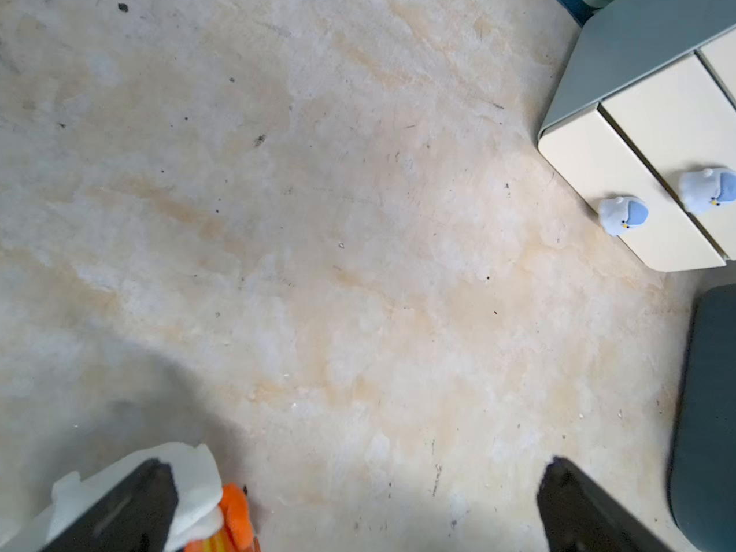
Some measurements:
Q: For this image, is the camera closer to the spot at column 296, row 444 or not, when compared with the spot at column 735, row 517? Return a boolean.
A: true
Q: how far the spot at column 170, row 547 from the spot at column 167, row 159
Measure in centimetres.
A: 15.3
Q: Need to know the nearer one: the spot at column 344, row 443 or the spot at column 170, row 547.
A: spot at column 170, row 547
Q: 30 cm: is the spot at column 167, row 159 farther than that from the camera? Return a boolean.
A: false
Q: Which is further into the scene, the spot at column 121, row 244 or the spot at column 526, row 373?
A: spot at column 526, row 373
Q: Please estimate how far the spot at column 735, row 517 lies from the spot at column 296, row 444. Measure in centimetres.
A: 31.2
